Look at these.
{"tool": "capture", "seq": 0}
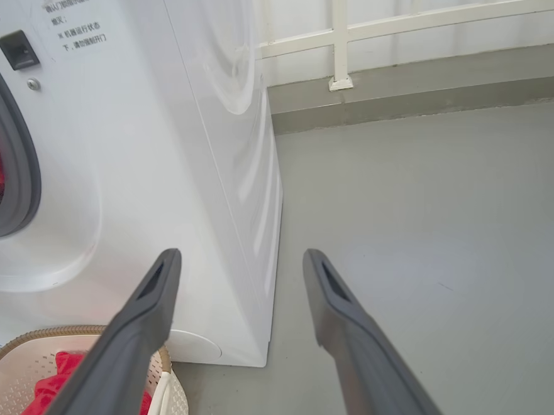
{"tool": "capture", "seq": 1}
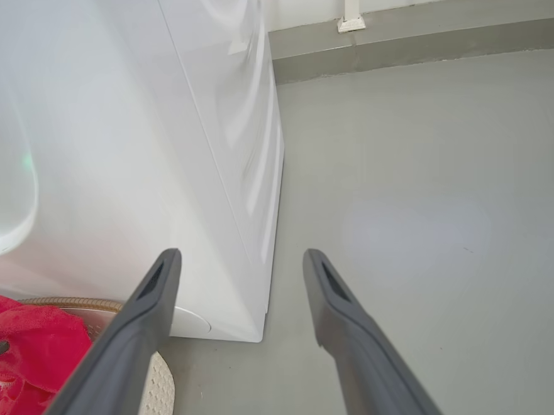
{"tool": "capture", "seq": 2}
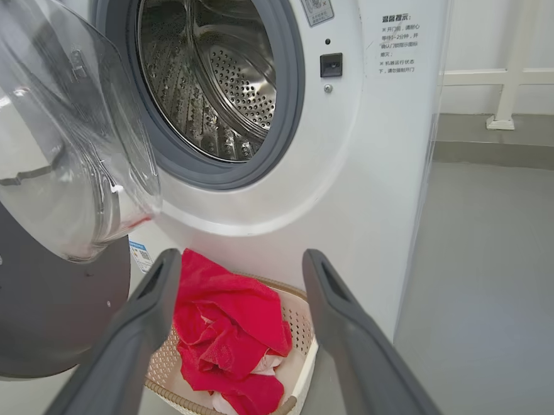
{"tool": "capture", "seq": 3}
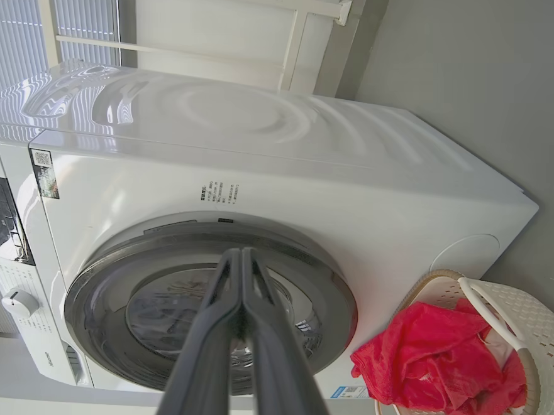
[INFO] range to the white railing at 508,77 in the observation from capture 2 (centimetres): 108
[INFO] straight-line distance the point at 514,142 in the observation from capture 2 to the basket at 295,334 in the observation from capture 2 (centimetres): 94
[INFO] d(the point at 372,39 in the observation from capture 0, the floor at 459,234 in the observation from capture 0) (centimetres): 79
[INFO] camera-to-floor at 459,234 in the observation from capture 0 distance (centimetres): 64
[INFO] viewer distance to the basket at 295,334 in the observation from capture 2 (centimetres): 52
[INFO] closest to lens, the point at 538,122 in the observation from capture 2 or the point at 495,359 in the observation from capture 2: point at 495,359 in the observation from capture 2
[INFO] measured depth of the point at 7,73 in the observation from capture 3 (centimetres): 95
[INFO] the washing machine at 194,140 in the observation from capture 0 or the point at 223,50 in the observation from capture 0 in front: washing machine at 194,140 in the observation from capture 0
